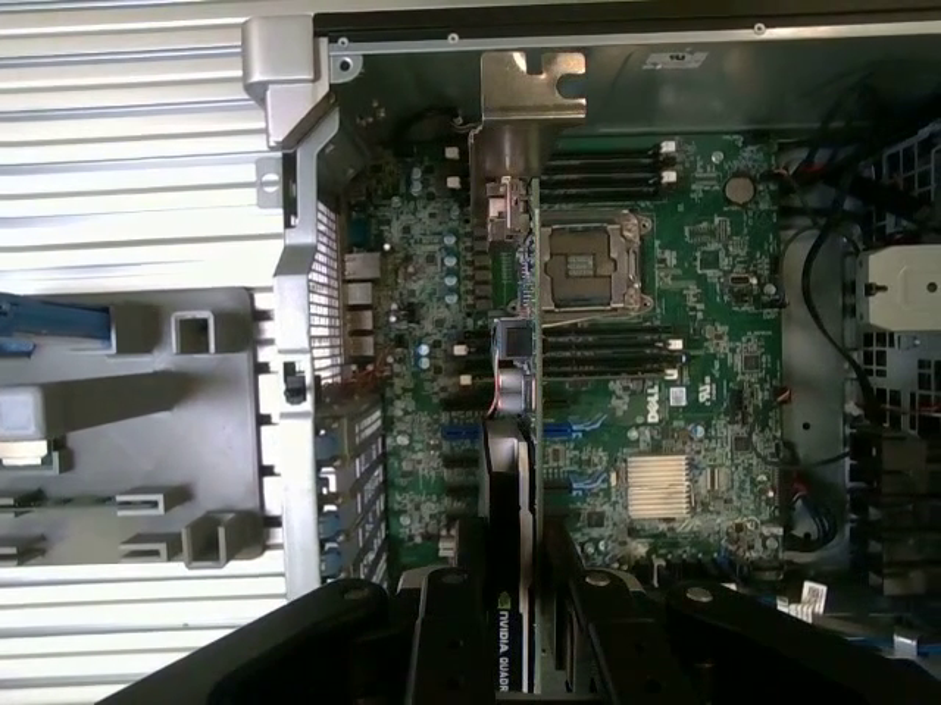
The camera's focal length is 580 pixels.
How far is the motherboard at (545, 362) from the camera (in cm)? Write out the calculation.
Physical size ≈ 29.3 cm
Opposite edges: (367, 370), (782, 352)
Apparent size = √((782 − 367)² + (370 − 352)²) = 415 px
Distance = focal length × physical size ÷ apparent size = 580 × 29.3 ÷ 415 = 40.9 cm
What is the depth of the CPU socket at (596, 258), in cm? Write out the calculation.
Physical size ≈ 6.2 cm
Opposite edges: (596, 219), (596, 309)
Apparent size = 309 − 219 = 90 px
Distance = focal length × physical size ÷ apparent size = 580 × 6.2 ÷ 90 = 40.0 cm
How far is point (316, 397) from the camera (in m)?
0.277
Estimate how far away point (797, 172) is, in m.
0.397
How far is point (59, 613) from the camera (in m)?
0.450
